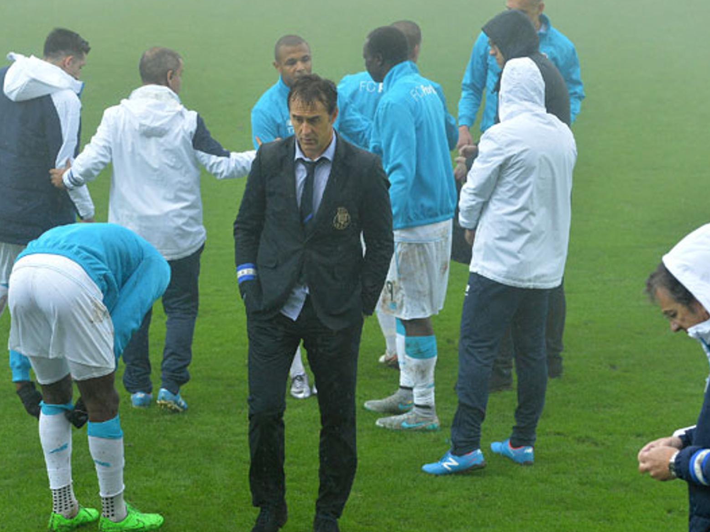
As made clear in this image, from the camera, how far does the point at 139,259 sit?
9782mm

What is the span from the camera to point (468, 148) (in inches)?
582

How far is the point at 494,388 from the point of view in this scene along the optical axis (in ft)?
48.5

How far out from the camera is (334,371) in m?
9.64

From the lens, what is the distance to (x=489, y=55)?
16.3 meters

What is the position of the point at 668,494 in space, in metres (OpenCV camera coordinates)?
(1.69, 1.23, 11.20)

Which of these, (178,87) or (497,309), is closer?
(497,309)

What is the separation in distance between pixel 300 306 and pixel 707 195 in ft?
64.5

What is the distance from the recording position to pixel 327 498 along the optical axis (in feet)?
32.2

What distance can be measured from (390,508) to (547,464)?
5.28ft

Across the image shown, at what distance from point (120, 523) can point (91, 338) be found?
1220 millimetres

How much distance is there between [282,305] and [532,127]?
2.34 meters

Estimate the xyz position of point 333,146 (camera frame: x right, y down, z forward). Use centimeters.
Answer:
(-10, -55, 958)

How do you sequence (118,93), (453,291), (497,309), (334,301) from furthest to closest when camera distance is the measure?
(118,93)
(453,291)
(497,309)
(334,301)

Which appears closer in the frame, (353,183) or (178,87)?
(353,183)

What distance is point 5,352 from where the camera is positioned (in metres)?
16.6

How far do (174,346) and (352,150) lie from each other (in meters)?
4.21

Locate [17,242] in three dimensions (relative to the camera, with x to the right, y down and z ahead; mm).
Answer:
(-2244, -153, 13831)

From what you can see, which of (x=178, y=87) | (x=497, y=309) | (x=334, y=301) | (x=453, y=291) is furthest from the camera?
(x=453, y=291)

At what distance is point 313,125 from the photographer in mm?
9266

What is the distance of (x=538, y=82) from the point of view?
37.1ft

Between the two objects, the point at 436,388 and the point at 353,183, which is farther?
the point at 436,388

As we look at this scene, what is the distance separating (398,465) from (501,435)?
4.09ft
